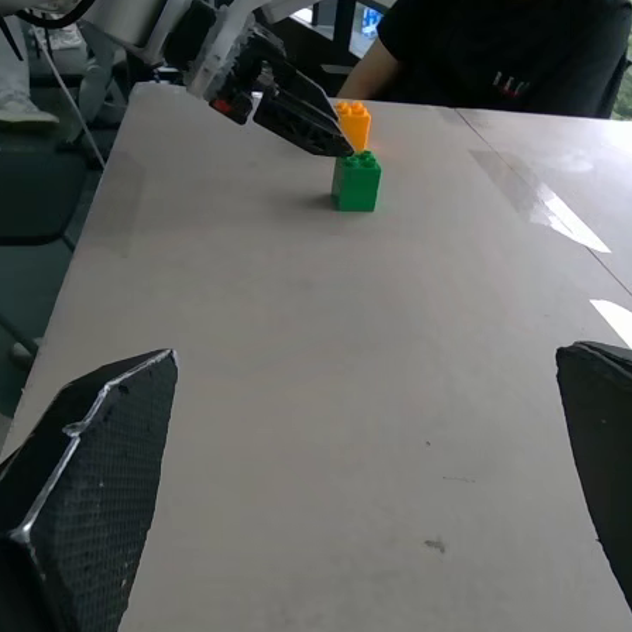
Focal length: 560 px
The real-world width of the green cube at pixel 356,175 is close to 3.7 centimetres.
